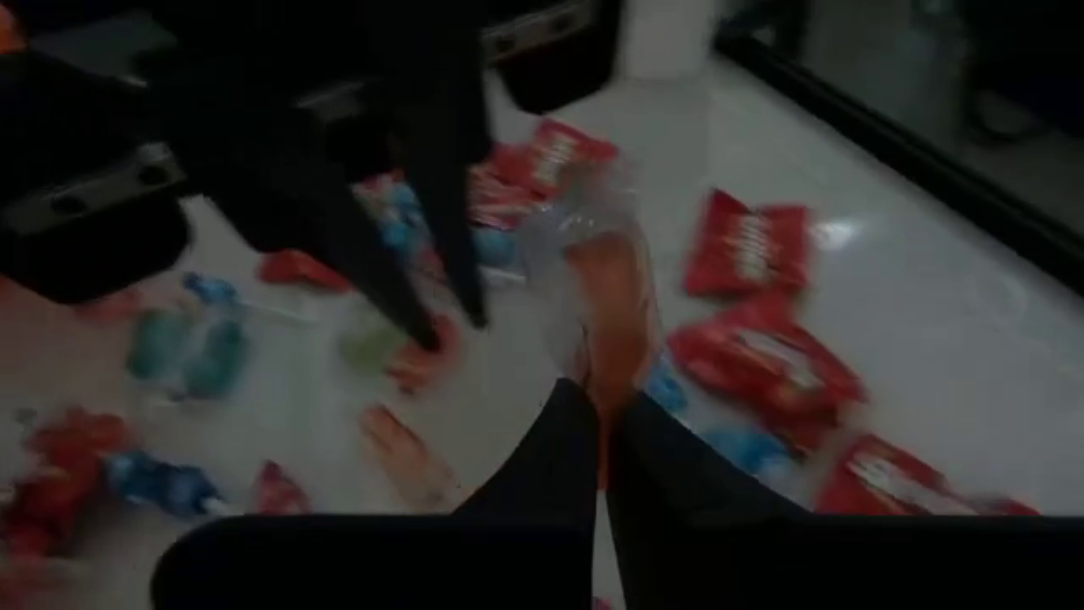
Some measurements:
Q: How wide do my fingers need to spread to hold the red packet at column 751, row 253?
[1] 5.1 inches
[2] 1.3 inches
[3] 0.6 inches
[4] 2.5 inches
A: [4]
